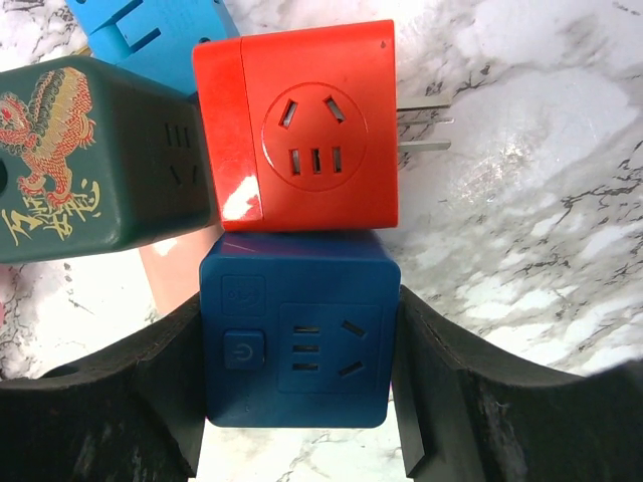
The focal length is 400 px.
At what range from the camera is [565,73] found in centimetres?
15.1

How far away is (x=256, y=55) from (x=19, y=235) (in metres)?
0.09

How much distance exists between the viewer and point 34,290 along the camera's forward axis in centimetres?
23.0

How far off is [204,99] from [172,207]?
0.04m

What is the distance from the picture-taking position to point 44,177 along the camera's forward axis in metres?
0.11

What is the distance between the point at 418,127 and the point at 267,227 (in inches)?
3.25

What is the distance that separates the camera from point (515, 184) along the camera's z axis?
168mm

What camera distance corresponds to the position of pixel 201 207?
6.07 inches

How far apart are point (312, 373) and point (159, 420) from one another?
0.153 ft

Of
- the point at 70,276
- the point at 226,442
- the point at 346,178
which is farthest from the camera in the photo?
the point at 226,442

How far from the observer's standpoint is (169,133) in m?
0.14

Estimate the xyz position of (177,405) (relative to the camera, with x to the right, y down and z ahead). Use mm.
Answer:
(-35, 39, 93)

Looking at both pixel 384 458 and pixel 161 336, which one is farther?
pixel 384 458

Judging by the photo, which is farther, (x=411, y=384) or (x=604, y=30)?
(x=604, y=30)

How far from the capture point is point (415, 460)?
0.330ft

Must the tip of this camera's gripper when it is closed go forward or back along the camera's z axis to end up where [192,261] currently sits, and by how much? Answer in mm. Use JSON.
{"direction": "forward", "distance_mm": 26}

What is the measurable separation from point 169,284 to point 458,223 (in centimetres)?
13.5

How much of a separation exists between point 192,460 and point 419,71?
15.7cm

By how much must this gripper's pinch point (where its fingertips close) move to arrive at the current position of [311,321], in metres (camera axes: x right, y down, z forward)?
(0.002, 0.003, -0.036)

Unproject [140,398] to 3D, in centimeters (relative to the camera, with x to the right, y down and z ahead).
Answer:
(-3.6, 3.0, 7.5)

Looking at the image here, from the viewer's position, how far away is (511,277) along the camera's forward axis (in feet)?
0.60

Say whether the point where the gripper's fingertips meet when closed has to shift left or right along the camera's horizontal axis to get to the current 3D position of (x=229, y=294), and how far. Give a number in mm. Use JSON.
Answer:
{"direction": "left", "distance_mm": 21}

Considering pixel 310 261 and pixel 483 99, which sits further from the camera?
pixel 483 99

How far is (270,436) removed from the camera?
24.2 cm

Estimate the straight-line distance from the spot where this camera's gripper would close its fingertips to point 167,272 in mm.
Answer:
73

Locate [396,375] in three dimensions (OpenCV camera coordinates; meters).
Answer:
(0.023, 0.042, 0.125)

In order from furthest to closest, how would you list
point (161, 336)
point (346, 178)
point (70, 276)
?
point (70, 276) → point (346, 178) → point (161, 336)
